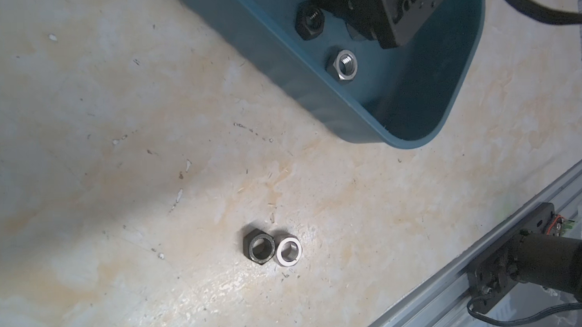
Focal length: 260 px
**With the gripper fingers opening to 0.05 m, is the black nut located at x=311, y=18 narrow enough to fit between them? True or false?**
True.

**For the silver nut located at x=342, y=67 to reach the location of the black nut located at x=311, y=18, what distances along the camera's left/right, up/down and forward/back are needed?**
0.032 m to the left, then 0.026 m up, then 0.024 m back.

